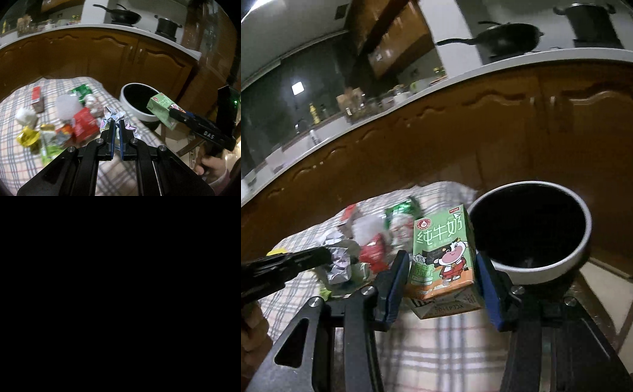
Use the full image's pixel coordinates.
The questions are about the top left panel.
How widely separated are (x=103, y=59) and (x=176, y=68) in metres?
0.583

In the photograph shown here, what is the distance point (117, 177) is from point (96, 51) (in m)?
0.799

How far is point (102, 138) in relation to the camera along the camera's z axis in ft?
0.264

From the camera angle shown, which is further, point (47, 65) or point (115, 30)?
point (47, 65)

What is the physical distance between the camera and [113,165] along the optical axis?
6.46 inches

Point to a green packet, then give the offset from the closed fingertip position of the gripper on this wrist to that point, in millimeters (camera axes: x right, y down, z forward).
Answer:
(82, 90), offset (-114, -64, 167)

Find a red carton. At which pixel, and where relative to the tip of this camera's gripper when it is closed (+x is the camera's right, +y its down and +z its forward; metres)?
(36, 98), offset (-0.247, -0.038, 0.083)

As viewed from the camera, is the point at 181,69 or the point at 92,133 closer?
the point at 92,133

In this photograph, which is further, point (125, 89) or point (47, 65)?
point (47, 65)

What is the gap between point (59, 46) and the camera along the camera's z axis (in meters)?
0.755

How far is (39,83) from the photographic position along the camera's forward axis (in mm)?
413

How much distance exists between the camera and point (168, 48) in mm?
498

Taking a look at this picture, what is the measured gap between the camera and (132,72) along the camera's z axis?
2.307ft

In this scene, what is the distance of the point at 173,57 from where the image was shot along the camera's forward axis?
1.701 ft

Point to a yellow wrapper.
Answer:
(27, 135)

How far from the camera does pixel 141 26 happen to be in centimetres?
85.5

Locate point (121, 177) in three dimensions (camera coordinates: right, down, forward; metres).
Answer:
(0.011, 0.168, 0.147)

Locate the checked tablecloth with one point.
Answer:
(18, 154)

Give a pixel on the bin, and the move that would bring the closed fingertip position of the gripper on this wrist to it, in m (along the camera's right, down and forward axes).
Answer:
[129, 107], offset (0.044, -0.009, 0.167)

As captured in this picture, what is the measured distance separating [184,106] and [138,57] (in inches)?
22.09

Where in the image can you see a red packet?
(84,122)

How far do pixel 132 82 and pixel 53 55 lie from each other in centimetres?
96.7

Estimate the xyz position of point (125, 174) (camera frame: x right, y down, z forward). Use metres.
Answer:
(0.020, 0.165, 0.155)
